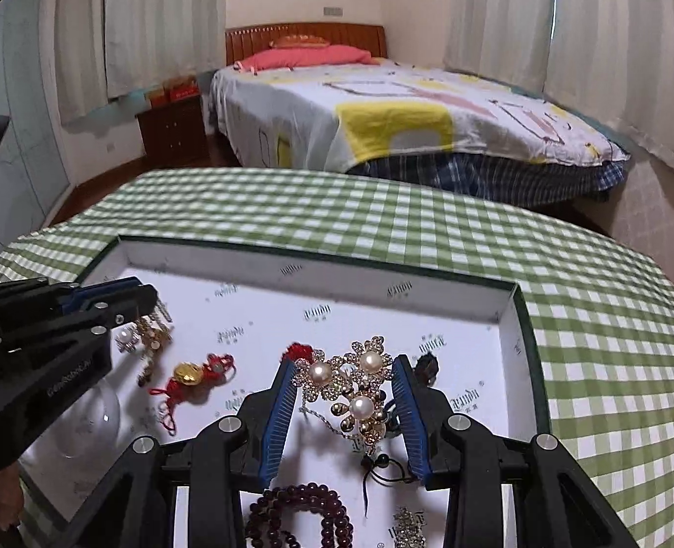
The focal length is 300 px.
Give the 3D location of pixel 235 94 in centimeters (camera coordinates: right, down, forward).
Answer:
(-43.2, -76.8, 106.5)

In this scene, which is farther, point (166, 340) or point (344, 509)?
point (166, 340)

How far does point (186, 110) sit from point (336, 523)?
7.126ft

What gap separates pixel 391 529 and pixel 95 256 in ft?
0.954

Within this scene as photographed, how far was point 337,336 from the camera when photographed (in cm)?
18.4

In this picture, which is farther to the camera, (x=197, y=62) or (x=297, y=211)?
(x=197, y=62)

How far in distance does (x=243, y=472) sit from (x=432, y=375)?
121 millimetres

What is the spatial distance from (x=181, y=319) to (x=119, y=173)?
245.9 centimetres

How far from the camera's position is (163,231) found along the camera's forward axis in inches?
11.43

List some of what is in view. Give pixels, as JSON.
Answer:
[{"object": "black bead cord", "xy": [382, 459]}, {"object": "chain", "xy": [155, 329]}, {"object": "dark red bead bracelet", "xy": [302, 537]}]

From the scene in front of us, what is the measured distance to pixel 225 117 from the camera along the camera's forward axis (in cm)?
135.4

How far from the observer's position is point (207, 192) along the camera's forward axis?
38.6cm

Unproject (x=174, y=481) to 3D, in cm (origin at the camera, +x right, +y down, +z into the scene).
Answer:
(-4.6, 5.6, 5.9)

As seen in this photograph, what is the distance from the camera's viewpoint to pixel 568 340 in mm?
174

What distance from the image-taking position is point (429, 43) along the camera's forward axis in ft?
5.644

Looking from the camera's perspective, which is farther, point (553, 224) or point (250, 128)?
point (250, 128)

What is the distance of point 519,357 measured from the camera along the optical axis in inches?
5.68

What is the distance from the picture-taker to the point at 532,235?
302 mm
